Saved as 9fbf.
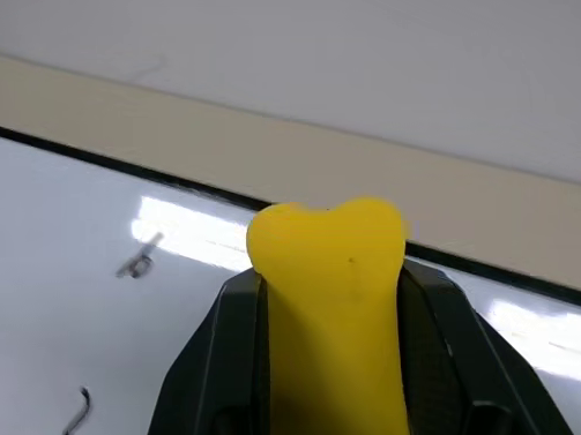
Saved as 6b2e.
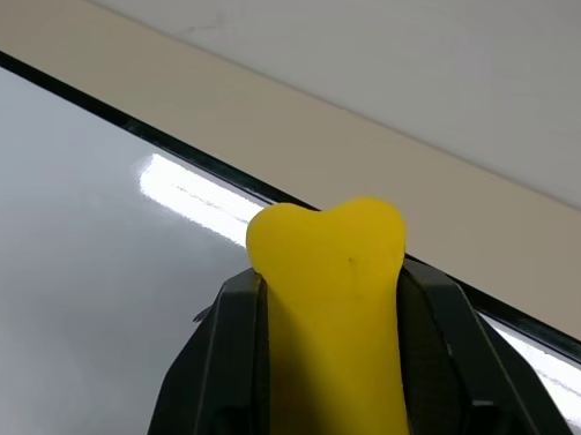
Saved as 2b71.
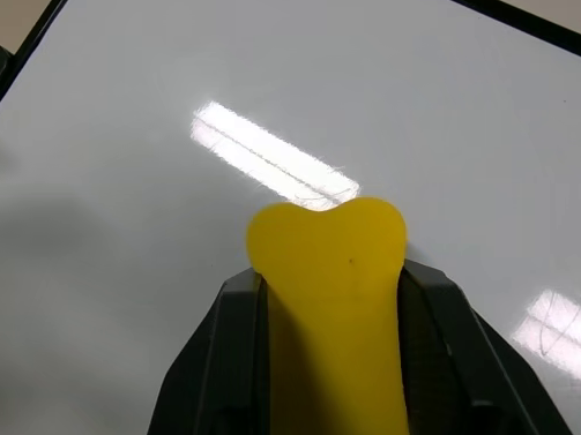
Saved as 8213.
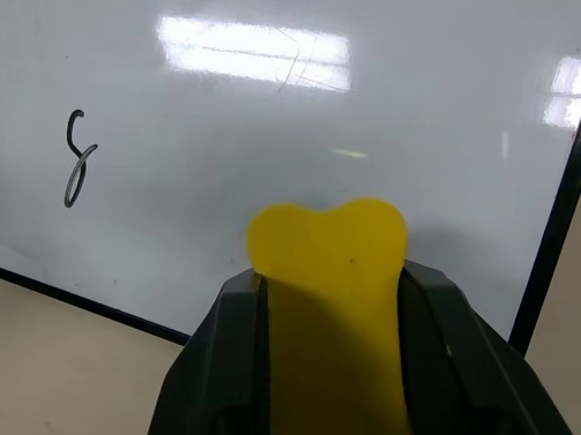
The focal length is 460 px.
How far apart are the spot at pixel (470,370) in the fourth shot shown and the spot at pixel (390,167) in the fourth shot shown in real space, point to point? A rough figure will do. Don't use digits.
four inches

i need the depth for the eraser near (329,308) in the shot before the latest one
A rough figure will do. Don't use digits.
three inches

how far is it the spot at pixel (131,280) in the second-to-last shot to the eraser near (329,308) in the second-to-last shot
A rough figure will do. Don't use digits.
three inches

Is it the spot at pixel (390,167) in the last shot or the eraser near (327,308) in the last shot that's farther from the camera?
the spot at pixel (390,167) in the last shot

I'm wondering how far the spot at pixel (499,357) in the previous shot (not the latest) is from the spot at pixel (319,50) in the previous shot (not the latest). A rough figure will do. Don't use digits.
four inches

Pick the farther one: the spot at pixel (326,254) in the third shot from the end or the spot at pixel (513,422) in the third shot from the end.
the spot at pixel (326,254) in the third shot from the end

